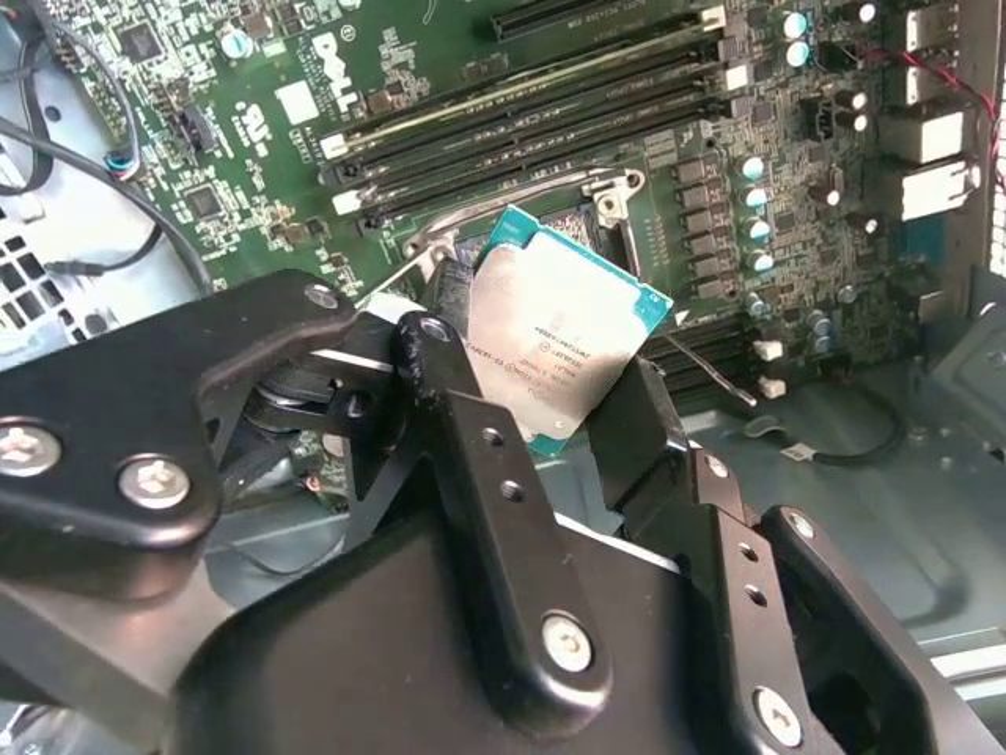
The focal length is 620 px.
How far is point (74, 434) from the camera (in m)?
0.061
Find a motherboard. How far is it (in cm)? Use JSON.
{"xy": [330, 137], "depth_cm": 22.5}
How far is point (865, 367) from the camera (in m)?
0.295
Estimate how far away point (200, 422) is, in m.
0.070
